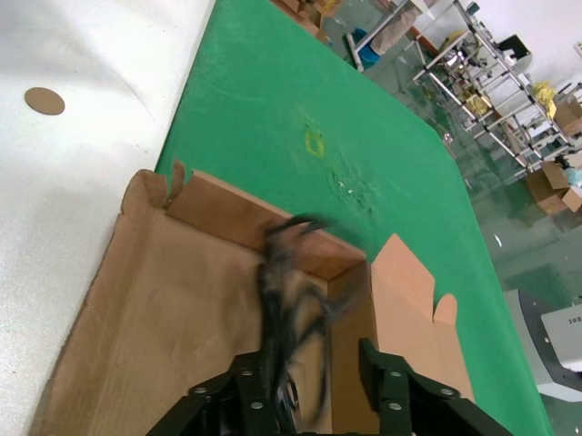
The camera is 0.247 metres above the table.
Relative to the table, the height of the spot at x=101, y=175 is 0.000 metres.
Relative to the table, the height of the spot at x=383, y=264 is 0.052 metres.
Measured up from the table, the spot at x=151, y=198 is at 0.024 metres.
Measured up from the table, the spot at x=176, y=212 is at 0.018 metres.
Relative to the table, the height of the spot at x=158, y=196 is 0.026 metres.
